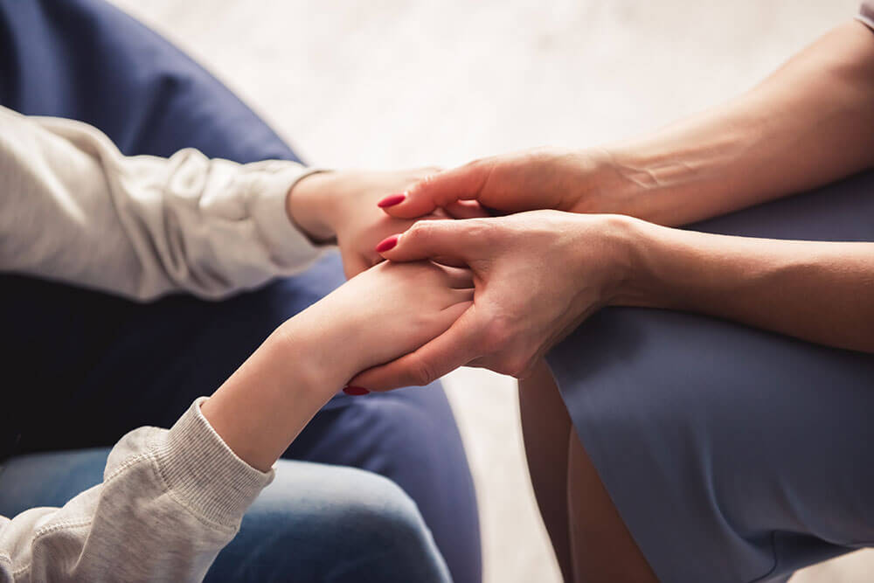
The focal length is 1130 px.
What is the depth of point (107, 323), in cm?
96.4
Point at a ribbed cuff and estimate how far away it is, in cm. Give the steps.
Location: (208, 470)
Edge pixels: (173, 426), (243, 512)
Span in the image = √((243 - 173)² + (512 - 426)²) = 111 px
Physical span ≈ 6.8 cm
Distance from the camera = focal length · physical span / span in the image = 1130 · 6.8 / 111 = 69.2 cm
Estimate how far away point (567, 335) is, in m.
0.779
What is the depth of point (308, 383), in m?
0.721
